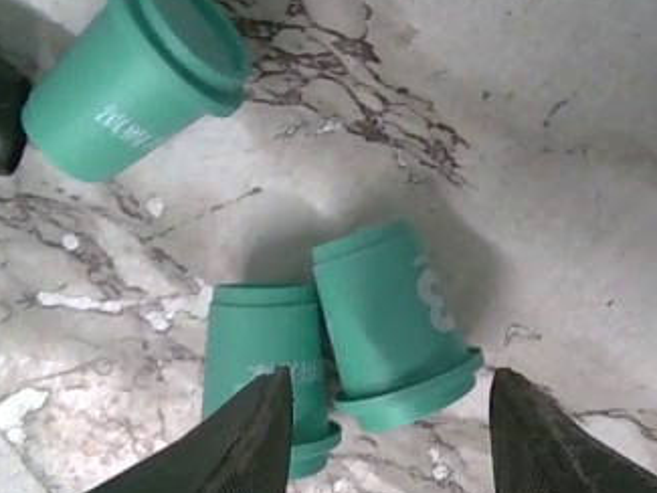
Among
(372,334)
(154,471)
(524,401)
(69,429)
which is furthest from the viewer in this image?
(69,429)

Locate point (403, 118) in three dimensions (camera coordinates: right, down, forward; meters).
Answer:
(0.018, -0.031, 0.192)

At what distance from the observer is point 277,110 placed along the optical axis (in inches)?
7.65

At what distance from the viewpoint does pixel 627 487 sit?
8.5 cm

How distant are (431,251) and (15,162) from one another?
99 millimetres

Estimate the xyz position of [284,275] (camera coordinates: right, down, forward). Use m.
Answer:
(-0.011, 0.008, 0.202)

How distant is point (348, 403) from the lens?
17.5cm

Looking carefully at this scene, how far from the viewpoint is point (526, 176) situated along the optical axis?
0.192 meters

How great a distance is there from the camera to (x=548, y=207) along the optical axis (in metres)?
0.192

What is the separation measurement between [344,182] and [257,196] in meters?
0.022

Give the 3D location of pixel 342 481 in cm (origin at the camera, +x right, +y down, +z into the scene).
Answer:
(0.4, 6.4, 21.2)

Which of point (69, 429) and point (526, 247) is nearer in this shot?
point (526, 247)

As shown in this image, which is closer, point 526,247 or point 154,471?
point 154,471

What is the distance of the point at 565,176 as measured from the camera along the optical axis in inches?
7.50

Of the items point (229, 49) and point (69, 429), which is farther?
point (69, 429)

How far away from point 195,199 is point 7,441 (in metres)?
0.086

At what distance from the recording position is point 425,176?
194 mm

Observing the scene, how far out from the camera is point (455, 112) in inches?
7.49

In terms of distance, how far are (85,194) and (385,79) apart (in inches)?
3.10

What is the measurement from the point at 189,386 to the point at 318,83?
85 mm

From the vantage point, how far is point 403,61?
18.9cm

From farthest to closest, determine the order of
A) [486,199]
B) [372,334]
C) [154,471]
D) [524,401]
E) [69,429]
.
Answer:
[69,429] → [486,199] → [372,334] → [524,401] → [154,471]

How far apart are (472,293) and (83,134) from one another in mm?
97
